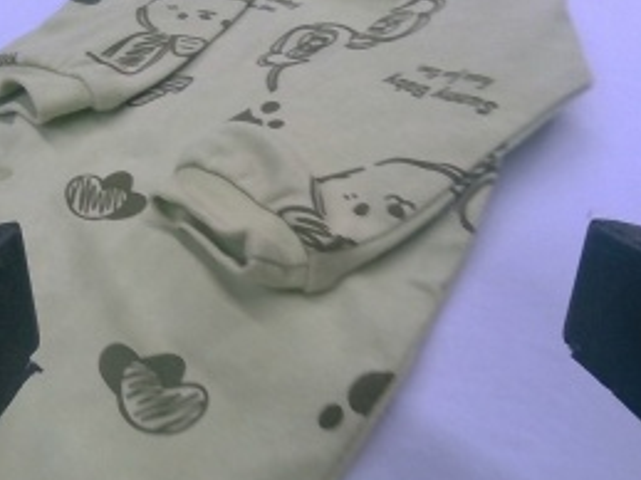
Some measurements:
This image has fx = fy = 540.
The folded sleeve cuff near (233, 218) is how far from the camera? Roughly is fine. Tell me briefly.

Depth: 17 cm.

Estimate the camera's range to the surface at (120, 429). Roughly is fine. Tell me briefly.

Roughly 13 cm from the viewpoint.

Find the real distance, not the image one, between the surface at (209, 317) and the surface at (533, 243). Roughly is fine. Tell me briefly.

Around 10 cm, point to point.

From the camera, how far is the surface at (327, 13)? Roughly is fine. Tell me briefly.

Maybe 26 cm.

How far is the surface at (209, 317) beyond the surface at (610, 473) as seen from the camera? Roughly is fine. Tell me briefly.

By about 3 cm.

